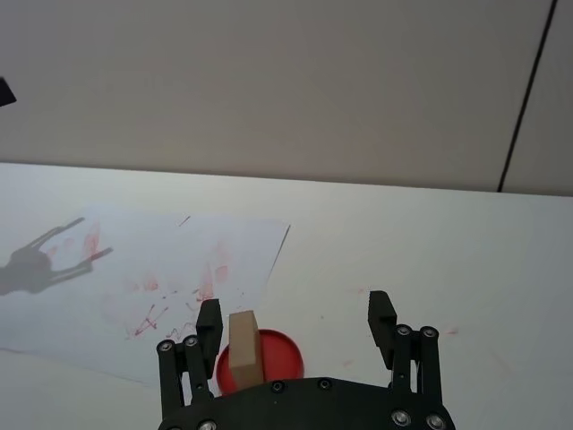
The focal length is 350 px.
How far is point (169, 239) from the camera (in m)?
0.414
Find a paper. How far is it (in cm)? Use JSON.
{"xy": [160, 269], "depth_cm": 37.4}
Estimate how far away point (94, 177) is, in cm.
54.7
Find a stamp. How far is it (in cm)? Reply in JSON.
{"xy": [244, 347], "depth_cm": 23.6}
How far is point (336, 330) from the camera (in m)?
0.298
